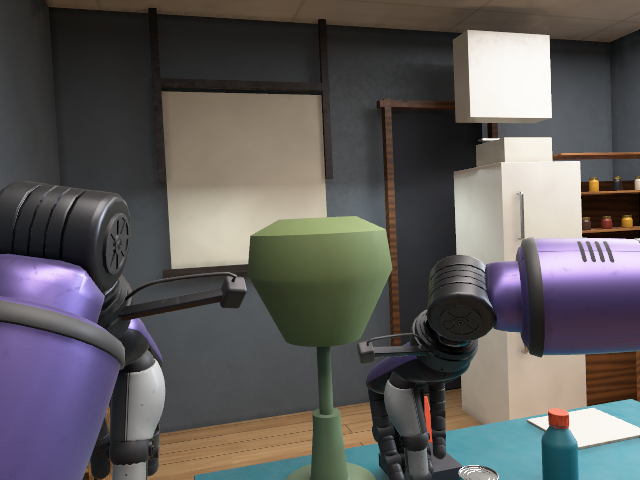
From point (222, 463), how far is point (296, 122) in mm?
2169

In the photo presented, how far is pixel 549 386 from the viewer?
9.969 feet

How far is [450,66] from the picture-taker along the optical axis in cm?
382.1

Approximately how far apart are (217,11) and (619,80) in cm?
322.1

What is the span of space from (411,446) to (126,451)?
0.401 m

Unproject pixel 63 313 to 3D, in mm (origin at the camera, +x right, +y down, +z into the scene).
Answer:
(-169, 48, 336)

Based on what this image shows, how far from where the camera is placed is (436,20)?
3572 mm

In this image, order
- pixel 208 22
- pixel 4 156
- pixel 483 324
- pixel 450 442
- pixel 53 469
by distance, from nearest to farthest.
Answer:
pixel 53 469 → pixel 483 324 → pixel 450 442 → pixel 4 156 → pixel 208 22

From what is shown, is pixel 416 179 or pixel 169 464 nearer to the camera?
pixel 169 464

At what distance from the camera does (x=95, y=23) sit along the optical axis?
3.150m

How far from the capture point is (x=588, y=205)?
12.202ft

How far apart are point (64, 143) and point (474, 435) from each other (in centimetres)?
288.8

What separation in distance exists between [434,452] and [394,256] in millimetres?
2771

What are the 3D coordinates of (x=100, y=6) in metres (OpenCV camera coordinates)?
(-1.338, -1.423, 3.103)

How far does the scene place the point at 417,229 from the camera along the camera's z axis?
3.743 metres

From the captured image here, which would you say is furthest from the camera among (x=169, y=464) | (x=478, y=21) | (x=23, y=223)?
(x=478, y=21)

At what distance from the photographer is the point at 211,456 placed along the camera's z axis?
295.0 centimetres

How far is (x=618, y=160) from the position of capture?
419.3 centimetres

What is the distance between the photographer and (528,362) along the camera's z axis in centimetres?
299.4

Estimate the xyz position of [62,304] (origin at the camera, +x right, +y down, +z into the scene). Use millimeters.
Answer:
(-179, 45, 354)

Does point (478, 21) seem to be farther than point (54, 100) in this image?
Yes

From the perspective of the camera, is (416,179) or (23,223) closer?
(23,223)

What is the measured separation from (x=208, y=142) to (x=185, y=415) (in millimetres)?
1795
